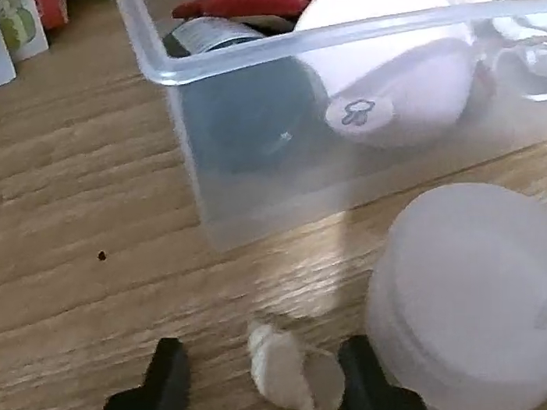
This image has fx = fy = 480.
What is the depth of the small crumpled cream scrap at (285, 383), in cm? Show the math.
Actual span: about 1.7 cm
Opposite edges: (274, 404), (306, 347)
Apparent span = sqrt((306 - 274)^2 + (404 - 347)^2) = 65 px
Distance = focal length * actual span / apparent span = 480 * 1.7 / 65 = 12.6 cm
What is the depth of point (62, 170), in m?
0.171
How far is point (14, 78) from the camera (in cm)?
20.9
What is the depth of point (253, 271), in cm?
14.5
